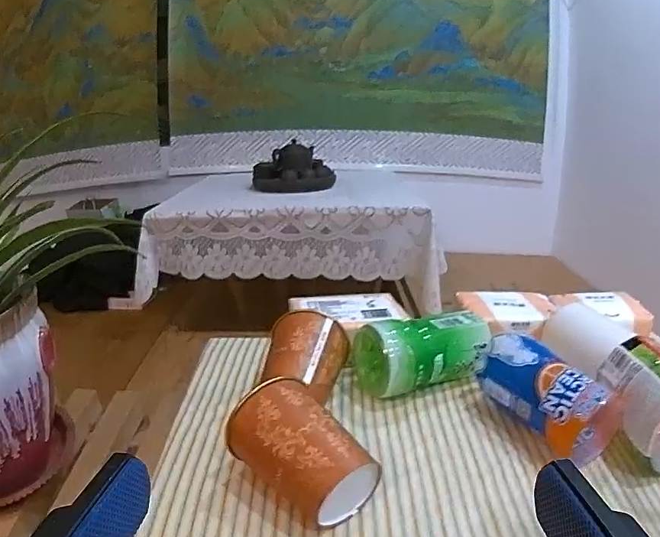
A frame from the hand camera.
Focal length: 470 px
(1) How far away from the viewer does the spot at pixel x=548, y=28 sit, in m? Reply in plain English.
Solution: The spot at pixel x=548, y=28 is at a depth of 1.57 meters.
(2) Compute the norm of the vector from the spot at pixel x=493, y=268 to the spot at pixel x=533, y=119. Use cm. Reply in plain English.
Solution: The spot at pixel x=493, y=268 and the spot at pixel x=533, y=119 sit about 63 centimeters from each other.
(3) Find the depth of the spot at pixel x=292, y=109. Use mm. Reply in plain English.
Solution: From where the picture was taken, the spot at pixel x=292, y=109 is about 1701 millimeters away.
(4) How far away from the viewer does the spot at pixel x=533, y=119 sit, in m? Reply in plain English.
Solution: Looking through the camera, the spot at pixel x=533, y=119 is about 1.70 meters away.
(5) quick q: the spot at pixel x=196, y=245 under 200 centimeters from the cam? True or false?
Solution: True
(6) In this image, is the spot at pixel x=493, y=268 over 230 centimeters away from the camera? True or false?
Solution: False
